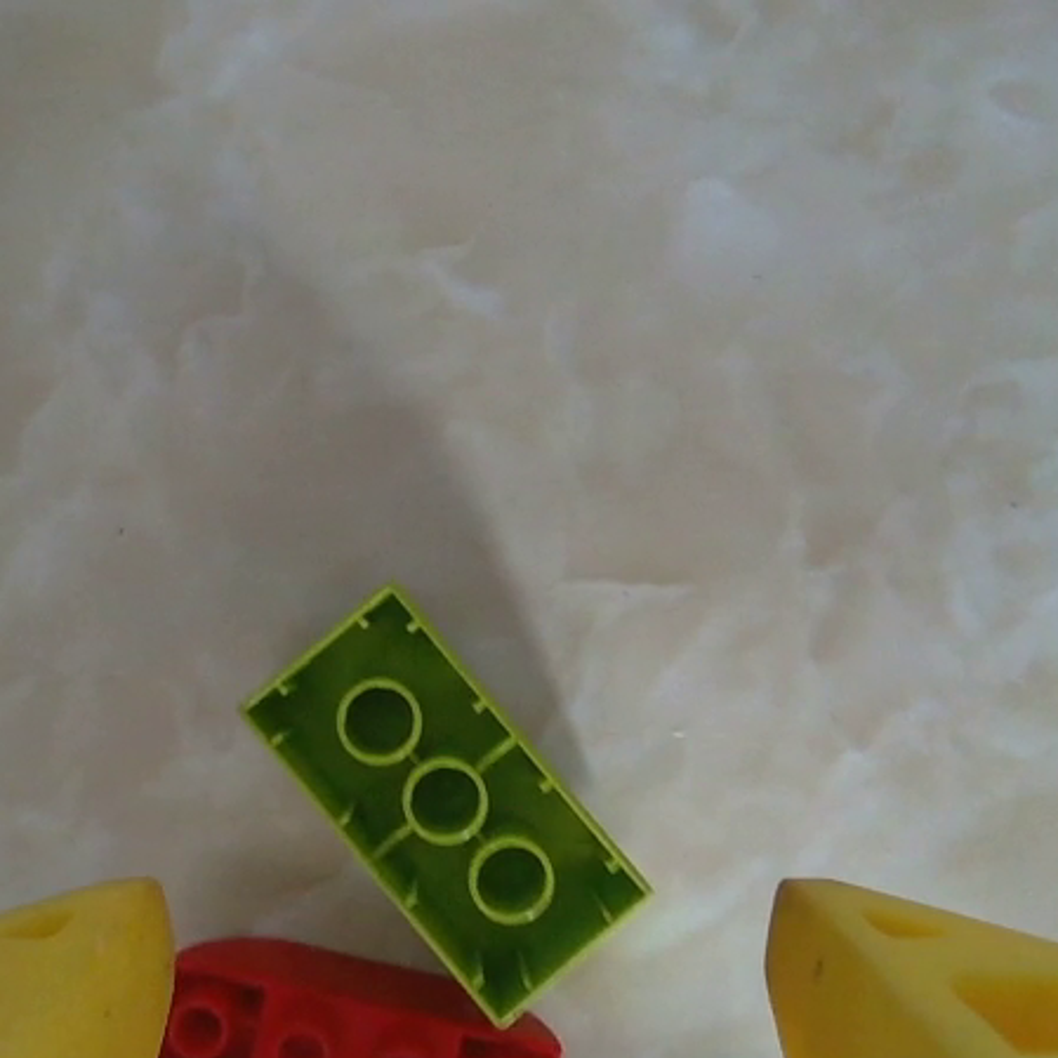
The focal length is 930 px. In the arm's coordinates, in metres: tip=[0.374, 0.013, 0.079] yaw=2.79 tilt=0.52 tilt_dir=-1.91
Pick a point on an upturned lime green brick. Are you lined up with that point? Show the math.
Upturned lime green brick: at (446, 804)
Going straight down, the gripper lands at: (472, 826)
Gap right in the picture ≈ -0.004 m
Gap up in the picture ≈ 0.003 m
Picture right, in the arm's axes = (cos(yaw), sin(yaw)) = (cos(2.79), sin(2.79)) = (-0.939, 0.344)
Picture up, in the arm's axes = (-sin(yaw), cos(yaw)) = (-0.344, -0.939)
Move = gap right * picture right + gap up * picture up = -0.004 * (-0.939, 0.344) + 0.003 * (-0.344, -0.939) = (0.003, -0.004) m
New position = tip + move = (0.374, 0.013) + (0.003, -0.004) = (0.377, 0.009) m
Length of the move = sqrt(0.003^2 + (-0.004)^2) = 0.005 m
Lined up (within 0.02 m)? 0.005 < 0.02, so yes
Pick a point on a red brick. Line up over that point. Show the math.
Red brick: at (338, 1047)
Going straight down, the gripper lands at: (472, 826)
Gap right in the picture ≈ -0.021 m
Gap up in the picture ≈ -0.033 m
Picture right, in the arm's axes = (cos(yaw), sin(yaw)) = (cos(2.79), sin(2.79)) = (-0.939, 0.344)
Picture up, in the arm's axes = (-sin(yaw), cos(yaw)) = (-0.344, -0.939)
Move = gap right * picture right + gap up * picture up = -0.021 * (-0.939, 0.344) + (-0.033) * (-0.344, -0.939) = (0.031, 0.024) m
New position = tip + move = (0.374, 0.013) + (0.031, 0.024) = (0.405, 0.037) m
Length of the move = sqrt(0.031^2 + 0.024^2) = 0.039 m
Lined up before moving (within 0.02 m)? 0.039 >= 0.02, so no
